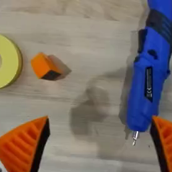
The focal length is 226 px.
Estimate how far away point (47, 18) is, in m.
0.37
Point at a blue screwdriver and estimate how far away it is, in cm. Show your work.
Location: (152, 68)
Endpoints: (132, 68), (168, 75)
Size in pixels = sqrt((168 - 132)^2 + (75 - 68)^2) = 37 px
True size ≈ 5.4 cm
Distance from the camera = focal length * true size / size in pixels = 226 * 5.4 / 37 = 33.0 cm
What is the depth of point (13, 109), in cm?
38.1
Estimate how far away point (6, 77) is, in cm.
35.9
